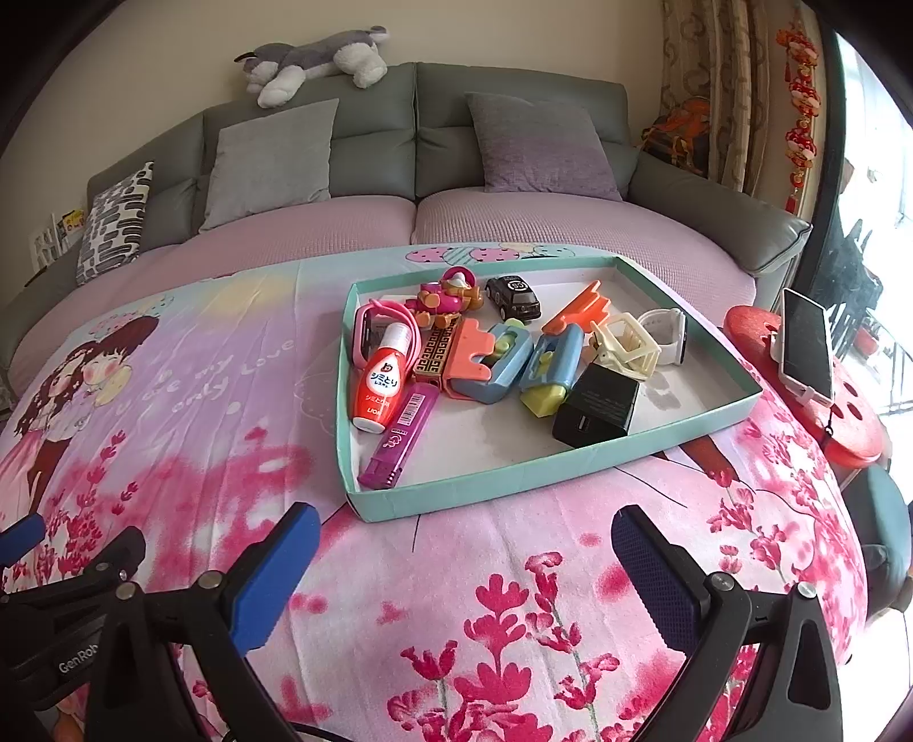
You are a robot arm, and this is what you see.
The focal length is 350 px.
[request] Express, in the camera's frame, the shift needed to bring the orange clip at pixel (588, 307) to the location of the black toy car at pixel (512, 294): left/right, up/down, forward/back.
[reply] 5.2 cm left, then 2.0 cm up, then 4.0 cm forward
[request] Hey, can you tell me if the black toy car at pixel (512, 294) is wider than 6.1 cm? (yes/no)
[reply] no
